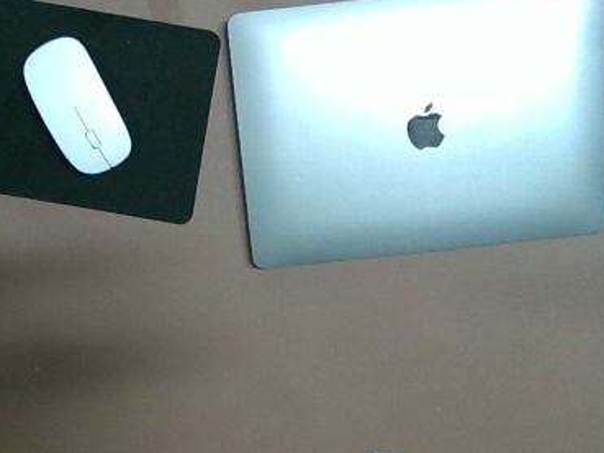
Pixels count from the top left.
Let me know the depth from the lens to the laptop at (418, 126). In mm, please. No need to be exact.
538 mm
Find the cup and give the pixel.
I can't tell, because I don't see any cup.
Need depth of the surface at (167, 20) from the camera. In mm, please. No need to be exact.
508 mm
